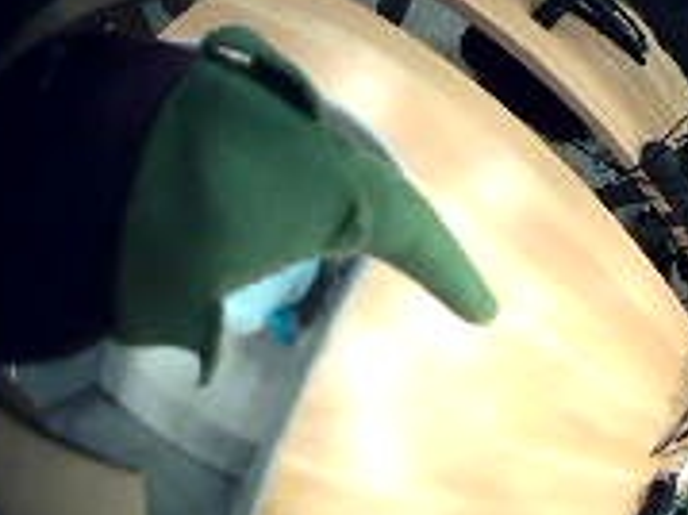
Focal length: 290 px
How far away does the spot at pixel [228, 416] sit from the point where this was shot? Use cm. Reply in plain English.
In camera coordinates, the spot at pixel [228, 416] has a depth of 28.0 cm.
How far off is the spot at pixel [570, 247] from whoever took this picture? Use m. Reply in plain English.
Along the camera's viewing axis, the spot at pixel [570, 247] is 0.338 m out.
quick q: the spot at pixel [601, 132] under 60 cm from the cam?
Yes
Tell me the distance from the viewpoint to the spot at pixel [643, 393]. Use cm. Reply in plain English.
The spot at pixel [643, 393] has a depth from the camera of 31.2 cm.
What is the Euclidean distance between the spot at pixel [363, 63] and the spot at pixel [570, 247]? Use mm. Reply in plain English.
The distance from the spot at pixel [363, 63] to the spot at pixel [570, 247] is 407 mm.
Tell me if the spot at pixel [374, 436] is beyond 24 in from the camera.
No
